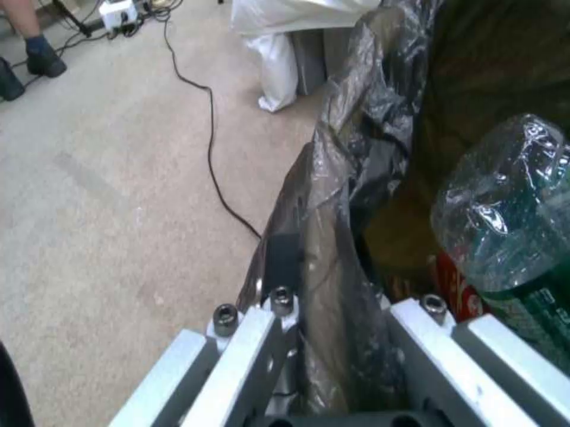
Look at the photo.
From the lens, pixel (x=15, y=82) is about 129.9 cm away.
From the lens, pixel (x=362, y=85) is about 14.3 cm away.
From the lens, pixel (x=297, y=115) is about 92.3 cm away.
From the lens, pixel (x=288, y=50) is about 85.9 cm away.
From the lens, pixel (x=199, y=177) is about 84.1 cm away.
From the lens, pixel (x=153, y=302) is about 64.5 cm away.
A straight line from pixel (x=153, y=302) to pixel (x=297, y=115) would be 57.8 cm long.
